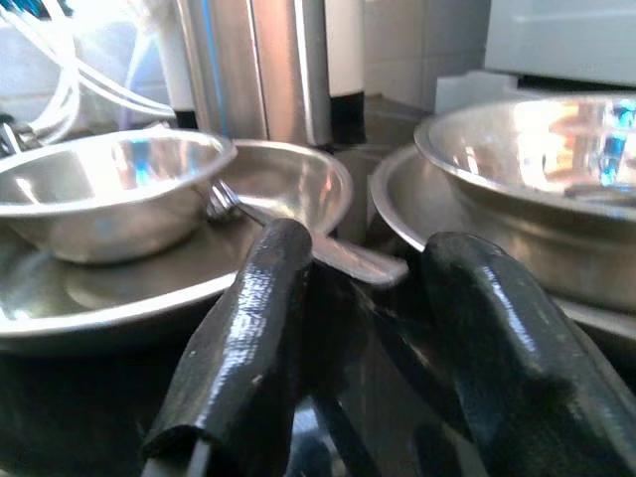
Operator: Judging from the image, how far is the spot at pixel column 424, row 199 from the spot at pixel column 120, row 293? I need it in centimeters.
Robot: Approximately 14.2 cm.
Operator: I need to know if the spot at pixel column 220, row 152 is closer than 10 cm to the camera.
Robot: No.
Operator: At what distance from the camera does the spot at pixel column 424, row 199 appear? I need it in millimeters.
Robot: Approximately 183 mm.
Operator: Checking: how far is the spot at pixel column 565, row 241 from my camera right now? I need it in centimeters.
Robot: Approximately 12.3 cm.
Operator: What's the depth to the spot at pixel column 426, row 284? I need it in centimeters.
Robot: Approximately 9.3 cm.
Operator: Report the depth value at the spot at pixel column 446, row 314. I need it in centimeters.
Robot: Approximately 8.1 cm.
